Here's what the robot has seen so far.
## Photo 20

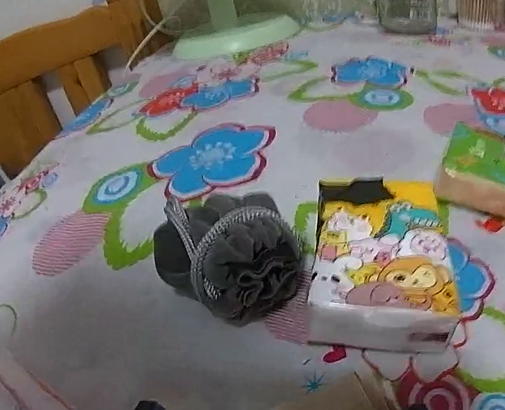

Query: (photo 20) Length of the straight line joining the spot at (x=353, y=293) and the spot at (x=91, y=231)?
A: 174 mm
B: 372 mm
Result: A
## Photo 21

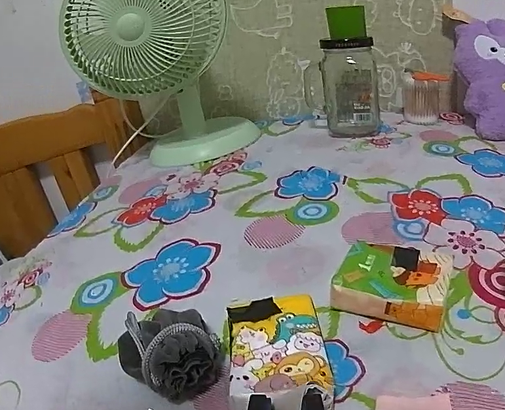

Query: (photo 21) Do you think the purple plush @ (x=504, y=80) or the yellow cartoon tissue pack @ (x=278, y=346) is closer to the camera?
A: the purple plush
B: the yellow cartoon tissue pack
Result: B
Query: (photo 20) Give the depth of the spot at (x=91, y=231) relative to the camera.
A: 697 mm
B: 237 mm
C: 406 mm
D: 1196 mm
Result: B
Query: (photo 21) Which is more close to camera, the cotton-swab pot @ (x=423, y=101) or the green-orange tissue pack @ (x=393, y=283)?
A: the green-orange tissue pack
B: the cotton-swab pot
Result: A
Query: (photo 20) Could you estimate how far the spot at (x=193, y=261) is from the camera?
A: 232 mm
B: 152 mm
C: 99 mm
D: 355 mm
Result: B
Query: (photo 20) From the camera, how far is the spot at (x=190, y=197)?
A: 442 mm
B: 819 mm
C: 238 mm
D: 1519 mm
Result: C
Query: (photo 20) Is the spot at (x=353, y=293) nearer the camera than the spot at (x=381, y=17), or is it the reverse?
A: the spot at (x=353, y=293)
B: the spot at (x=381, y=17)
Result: A
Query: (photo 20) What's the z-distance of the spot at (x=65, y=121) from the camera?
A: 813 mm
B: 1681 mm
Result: A
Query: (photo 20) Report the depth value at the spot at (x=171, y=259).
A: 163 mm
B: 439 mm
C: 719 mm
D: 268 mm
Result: A
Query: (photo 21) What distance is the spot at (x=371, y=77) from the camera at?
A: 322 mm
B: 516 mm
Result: B
